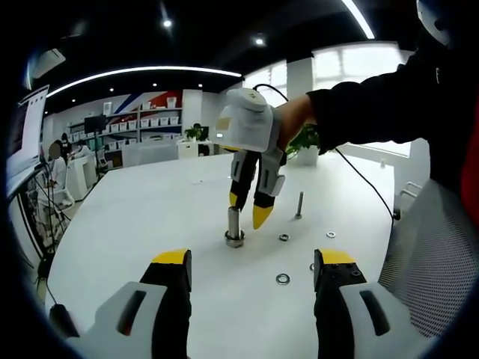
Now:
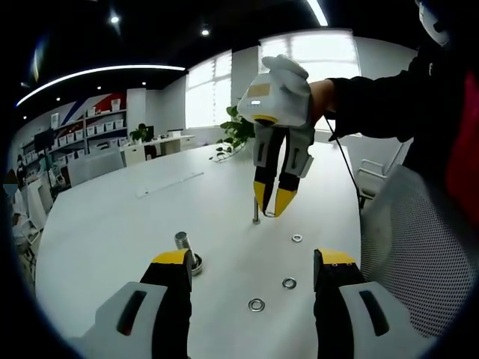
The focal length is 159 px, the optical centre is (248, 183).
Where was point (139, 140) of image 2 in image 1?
[193, 138]
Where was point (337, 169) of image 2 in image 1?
[381, 186]
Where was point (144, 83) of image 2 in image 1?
[200, 85]
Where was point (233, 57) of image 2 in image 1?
[288, 68]
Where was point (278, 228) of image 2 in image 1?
[315, 224]
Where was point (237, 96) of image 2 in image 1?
hidden
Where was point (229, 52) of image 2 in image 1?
[284, 62]
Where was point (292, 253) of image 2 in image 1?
[324, 245]
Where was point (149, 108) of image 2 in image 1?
[205, 110]
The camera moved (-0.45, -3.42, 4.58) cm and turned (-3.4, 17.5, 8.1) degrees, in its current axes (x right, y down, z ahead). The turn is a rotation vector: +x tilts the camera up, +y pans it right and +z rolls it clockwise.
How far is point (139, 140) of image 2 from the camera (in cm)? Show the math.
Match in image 1: (193, 138)
Lens distortion: too large to triangulate
Estimated depth ~ 258.5 cm
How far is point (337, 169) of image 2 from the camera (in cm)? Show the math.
Match in image 1: (381, 186)
Lens distortion: too large to triangulate
Estimated depth ~ 71.1 cm
